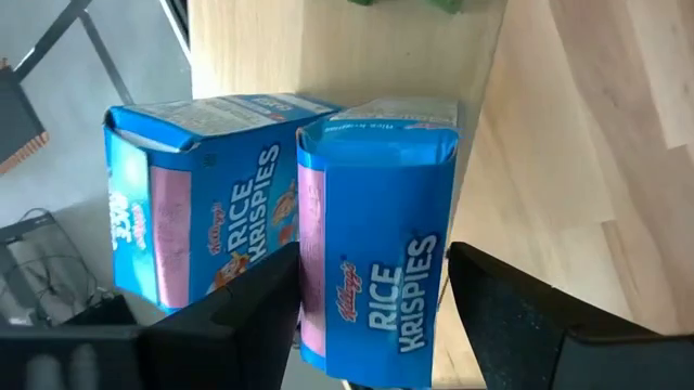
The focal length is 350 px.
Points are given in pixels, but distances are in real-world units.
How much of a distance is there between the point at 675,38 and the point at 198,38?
1.107 feet

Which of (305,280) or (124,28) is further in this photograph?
(124,28)

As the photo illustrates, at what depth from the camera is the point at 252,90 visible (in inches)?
9.13

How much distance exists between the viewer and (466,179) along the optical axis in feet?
1.126

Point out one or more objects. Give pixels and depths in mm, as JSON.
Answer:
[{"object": "blue cereal box", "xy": [378, 256], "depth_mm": 83}]

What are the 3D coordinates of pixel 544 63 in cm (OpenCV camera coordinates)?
(16.1, -11.1, 28.7)

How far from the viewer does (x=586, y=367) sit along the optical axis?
0.178 feet

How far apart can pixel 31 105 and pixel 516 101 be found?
272.7cm

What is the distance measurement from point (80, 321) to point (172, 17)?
231.4 cm

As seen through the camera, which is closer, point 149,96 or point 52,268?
point 149,96

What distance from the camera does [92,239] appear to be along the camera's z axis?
2244 millimetres

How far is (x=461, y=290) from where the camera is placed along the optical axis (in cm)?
9.6

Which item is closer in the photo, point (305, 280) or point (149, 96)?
point (305, 280)

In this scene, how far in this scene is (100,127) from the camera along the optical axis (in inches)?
74.03

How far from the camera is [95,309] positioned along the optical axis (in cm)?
210.3

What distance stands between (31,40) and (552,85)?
101.84 inches

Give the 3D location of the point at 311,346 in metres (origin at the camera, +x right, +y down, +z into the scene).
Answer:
(-0.010, 0.041, 0.096)

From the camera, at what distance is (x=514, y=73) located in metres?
0.299
